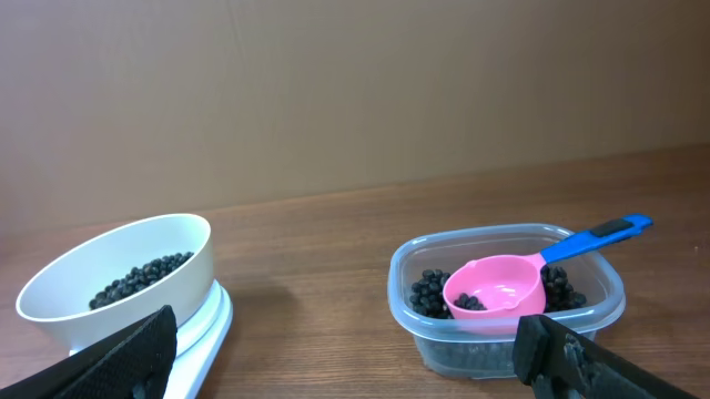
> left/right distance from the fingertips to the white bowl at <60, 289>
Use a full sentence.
The side-to-side move that centers the gripper on the white bowl at <60, 289> is 28.7 cm to the left.
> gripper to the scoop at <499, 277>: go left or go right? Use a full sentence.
Horizontally, the scoop at <499, 277> is offset from the gripper to the right.
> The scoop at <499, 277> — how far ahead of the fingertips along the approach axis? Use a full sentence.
The fingertips would come level with the scoop at <499, 277> after a forward move of 16.5 cm.
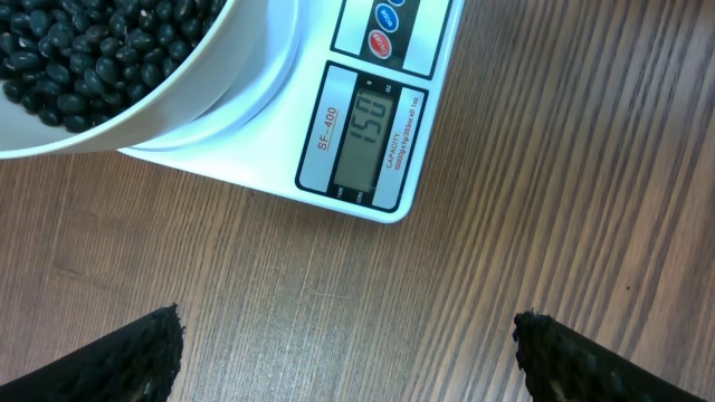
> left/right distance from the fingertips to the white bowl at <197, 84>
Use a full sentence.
The side-to-side move that centers the gripper on the white bowl at <197, 84> is 5.2 cm to the left.
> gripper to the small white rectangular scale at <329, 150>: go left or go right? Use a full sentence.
Horizontally, the small white rectangular scale at <329, 150> is offset from the gripper to the left.
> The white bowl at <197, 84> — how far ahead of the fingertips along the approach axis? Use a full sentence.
The fingertips would come level with the white bowl at <197, 84> after a forward move of 5.2 cm.
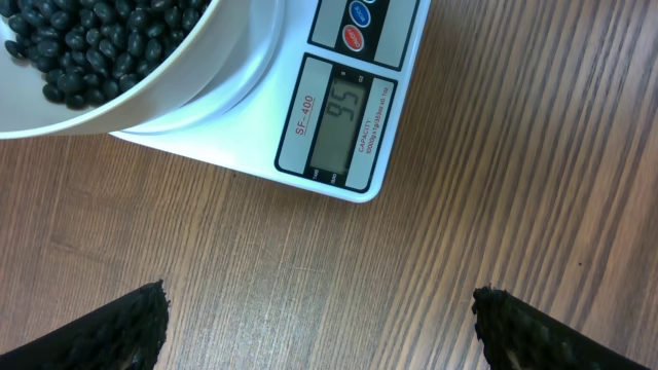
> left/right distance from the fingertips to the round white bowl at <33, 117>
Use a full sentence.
The side-to-side move that centers the gripper on the round white bowl at <33, 117> is 13.2 cm to the left.
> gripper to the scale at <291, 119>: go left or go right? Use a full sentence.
Horizontally, the scale at <291, 119> is offset from the gripper to the left.
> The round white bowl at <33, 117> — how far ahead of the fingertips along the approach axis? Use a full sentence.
The fingertips would come level with the round white bowl at <33, 117> after a forward move of 7.5 cm.
